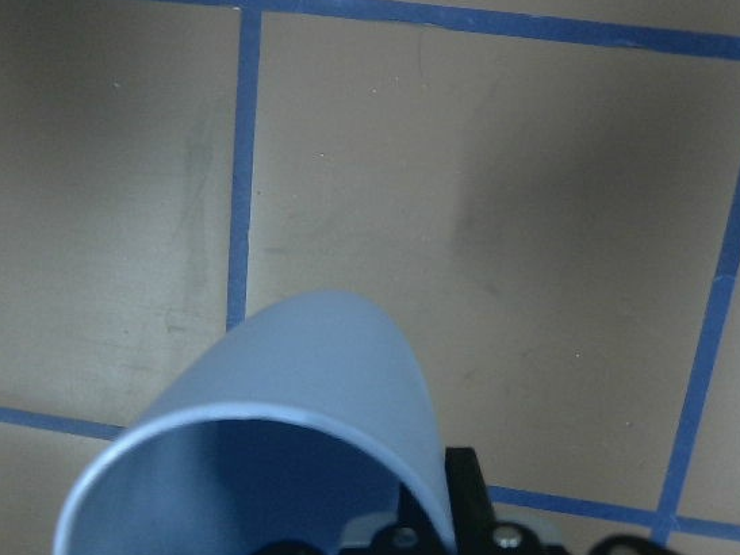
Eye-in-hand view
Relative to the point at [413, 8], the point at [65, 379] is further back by 8 cm.
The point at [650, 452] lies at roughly 32 cm from the camera.
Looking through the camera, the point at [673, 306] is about 30 cm away.
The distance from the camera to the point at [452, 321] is 32 cm.
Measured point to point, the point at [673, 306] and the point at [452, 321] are 11 cm apart.
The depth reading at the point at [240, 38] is 29 cm.
